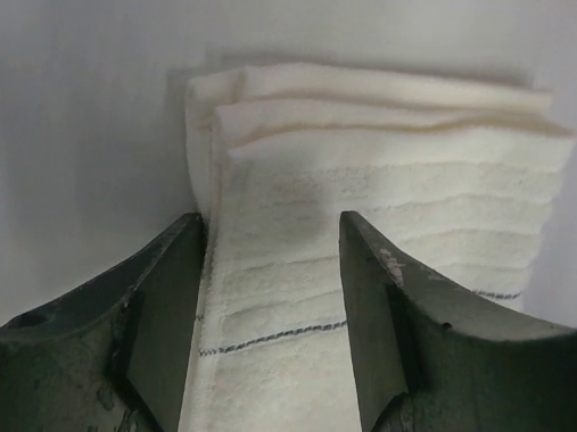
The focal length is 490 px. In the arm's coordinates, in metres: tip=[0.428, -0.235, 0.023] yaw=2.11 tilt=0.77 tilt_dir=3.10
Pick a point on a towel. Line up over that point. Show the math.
Towel: at (439, 159)
Going straight down, the gripper lands at: (266, 220)
Offset right in the picture ≈ 0.066 m
Offset up in the picture ≈ 0.011 m
Picture right, in the arm's axes = (cos(yaw), sin(yaw)) = (cos(2.11), sin(2.11)) = (-0.513, 0.858)
Picture up, in the arm's axes = (-sin(yaw), cos(yaw)) = (-0.858, -0.513)
Move = offset right * picture right + offset up * picture up = 0.066 * (-0.513, 0.858) + 0.011 * (-0.858, -0.513) = (-0.043, 0.051) m
New position = tip + move = (0.428, -0.235) + (-0.043, 0.051) = (0.385, -0.184) m
Distance to move = sqrt((-0.043)^2 + 0.051^2) = 0.067 m
Lined up already (within 0.02 m)? 0.067 >= 0.02, so no
